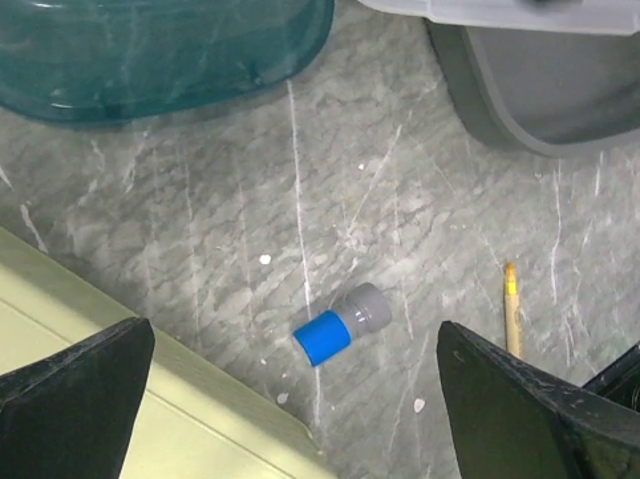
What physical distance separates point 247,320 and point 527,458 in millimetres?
266

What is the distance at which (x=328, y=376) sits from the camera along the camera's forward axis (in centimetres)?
36.1

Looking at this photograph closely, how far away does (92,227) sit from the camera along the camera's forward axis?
1.031 feet

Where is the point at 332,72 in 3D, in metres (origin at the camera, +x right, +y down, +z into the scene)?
(0.009, -0.118, 0.376)

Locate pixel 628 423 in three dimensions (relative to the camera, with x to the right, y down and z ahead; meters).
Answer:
(0.049, 0.029, 0.080)

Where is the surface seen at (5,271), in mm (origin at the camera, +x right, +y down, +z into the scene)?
(-139, 14, 226)

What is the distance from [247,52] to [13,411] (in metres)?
0.318

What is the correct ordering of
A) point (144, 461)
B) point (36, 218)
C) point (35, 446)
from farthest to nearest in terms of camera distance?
point (36, 218)
point (144, 461)
point (35, 446)

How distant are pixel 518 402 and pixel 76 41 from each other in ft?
1.068

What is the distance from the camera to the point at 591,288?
44.9 centimetres

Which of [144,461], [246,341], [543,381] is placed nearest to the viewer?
[543,381]

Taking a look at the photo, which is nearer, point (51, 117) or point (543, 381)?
point (543, 381)

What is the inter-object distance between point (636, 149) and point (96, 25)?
45.3cm

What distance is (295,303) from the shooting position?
35.5 cm

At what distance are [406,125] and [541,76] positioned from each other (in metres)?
0.137

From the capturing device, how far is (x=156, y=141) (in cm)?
33.1

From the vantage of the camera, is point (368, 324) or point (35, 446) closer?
point (35, 446)

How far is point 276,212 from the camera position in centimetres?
35.5

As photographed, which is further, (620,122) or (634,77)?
(634,77)

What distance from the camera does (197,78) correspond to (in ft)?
1.122

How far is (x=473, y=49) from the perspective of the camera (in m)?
0.342

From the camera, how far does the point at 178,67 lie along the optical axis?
0.339 metres

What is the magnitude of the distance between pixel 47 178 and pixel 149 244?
70mm
